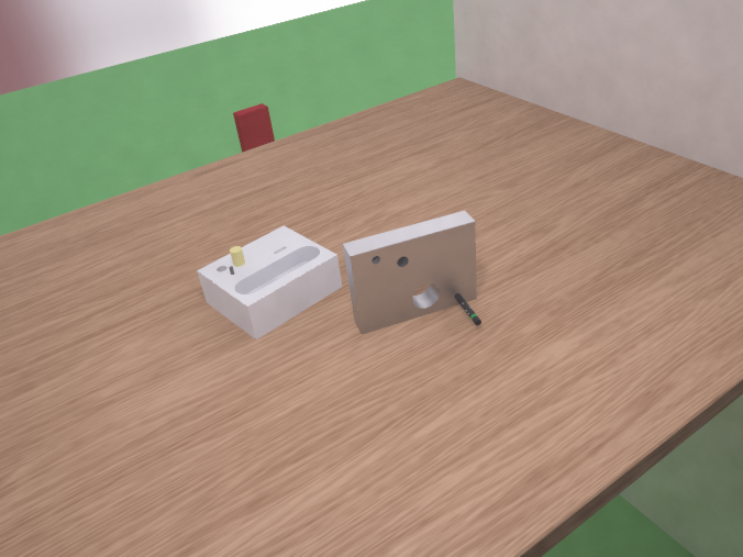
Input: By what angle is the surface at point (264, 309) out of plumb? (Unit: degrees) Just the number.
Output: 0
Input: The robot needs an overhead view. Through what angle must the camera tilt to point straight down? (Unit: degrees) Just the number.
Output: 54
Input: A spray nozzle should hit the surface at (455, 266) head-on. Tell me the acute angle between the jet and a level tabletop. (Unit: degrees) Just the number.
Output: 0
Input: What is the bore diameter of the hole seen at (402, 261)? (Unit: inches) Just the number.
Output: 0.5
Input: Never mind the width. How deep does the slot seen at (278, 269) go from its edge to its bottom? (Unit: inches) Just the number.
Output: 0.8
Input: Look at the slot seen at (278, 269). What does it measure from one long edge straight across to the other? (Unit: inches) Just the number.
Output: 1.3
